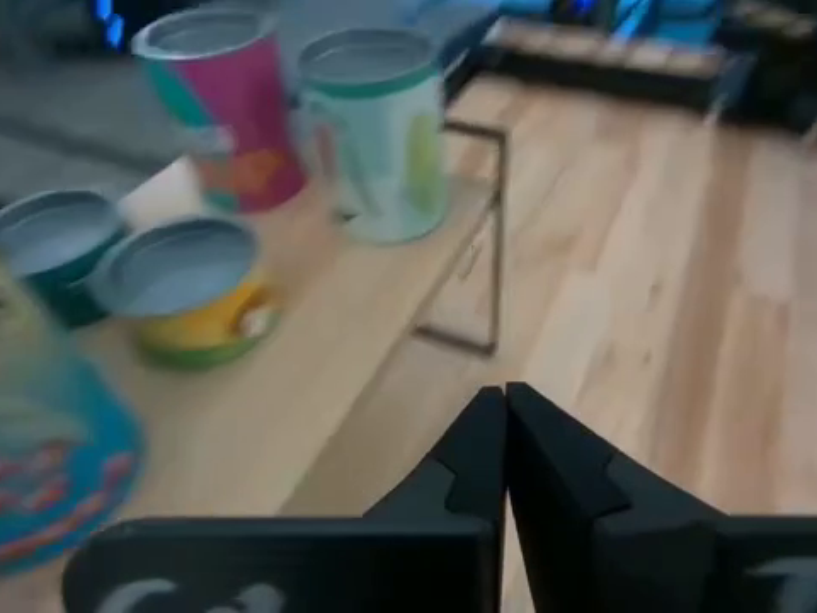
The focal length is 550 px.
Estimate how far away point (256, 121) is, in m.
0.267
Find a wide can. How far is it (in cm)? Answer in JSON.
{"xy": [181, 280], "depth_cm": 22.5}
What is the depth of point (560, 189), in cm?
56.0
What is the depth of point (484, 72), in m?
0.753
